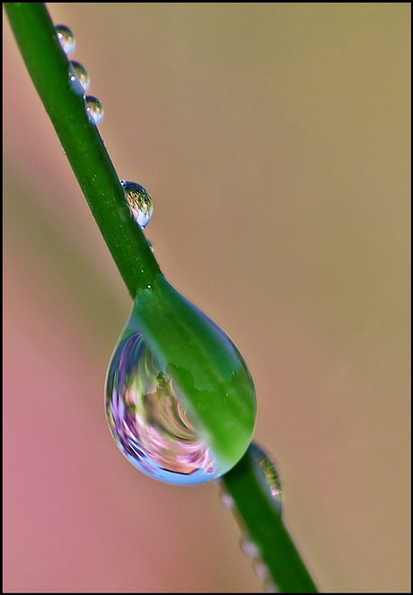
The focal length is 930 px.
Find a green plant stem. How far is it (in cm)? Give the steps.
Location: (136, 256)
Endpoints: (13, 2), (297, 590)
Apparent span = √((297 − 13)² + (590 − 2)²) = 653 px
Physical span ≈ 1.2 cm
Distance from the camera = focal length × physical span / apparent span = 930 × 1.2 / 653 = 1.7 cm
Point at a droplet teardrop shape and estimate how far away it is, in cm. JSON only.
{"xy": [178, 390], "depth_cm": 1.9}
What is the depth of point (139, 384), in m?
0.020
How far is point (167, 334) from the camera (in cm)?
1.8
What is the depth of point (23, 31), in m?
0.016
